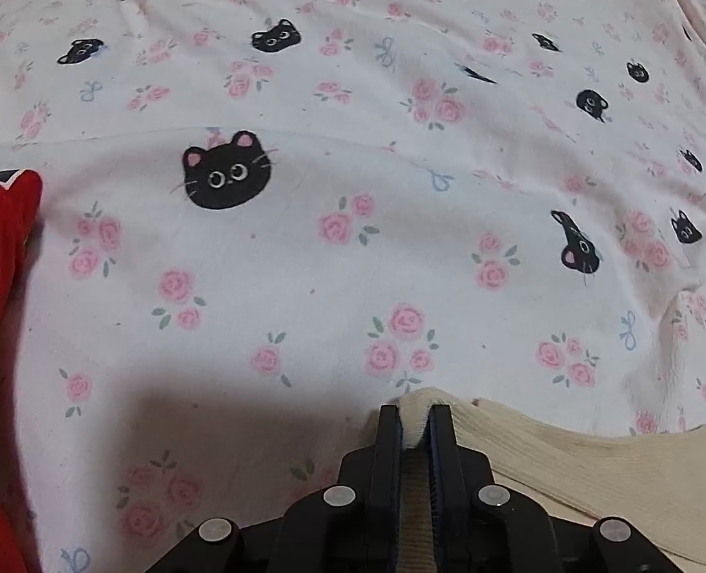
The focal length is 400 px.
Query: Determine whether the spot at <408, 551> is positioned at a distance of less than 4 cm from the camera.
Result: nope
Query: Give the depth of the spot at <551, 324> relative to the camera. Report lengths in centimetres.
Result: 14.4 cm.
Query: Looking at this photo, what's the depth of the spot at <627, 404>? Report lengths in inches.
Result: Close to 5.2 in.
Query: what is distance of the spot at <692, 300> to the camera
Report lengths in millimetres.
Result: The depth is 168 mm.
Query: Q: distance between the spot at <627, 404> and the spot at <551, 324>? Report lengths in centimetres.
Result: Looks like 5.0 cm.
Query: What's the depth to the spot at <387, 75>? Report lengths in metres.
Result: Its depth is about 0.200 m.
